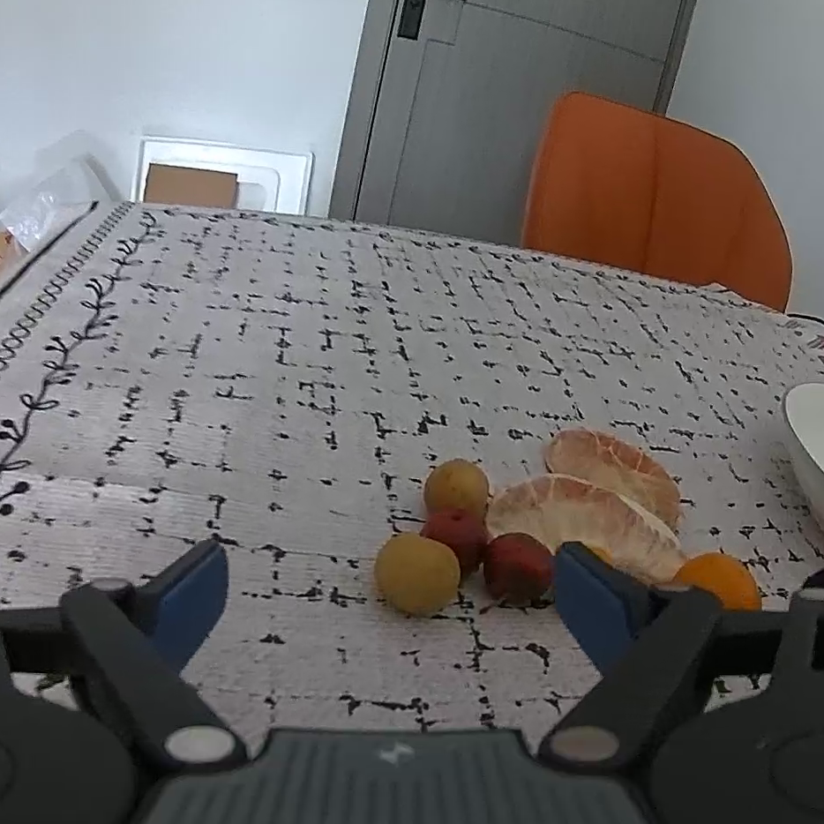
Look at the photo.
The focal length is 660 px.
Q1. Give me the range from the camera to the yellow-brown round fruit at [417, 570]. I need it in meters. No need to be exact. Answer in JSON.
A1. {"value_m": 0.21}

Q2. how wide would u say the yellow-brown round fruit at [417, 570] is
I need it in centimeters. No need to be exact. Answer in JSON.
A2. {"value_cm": 3}

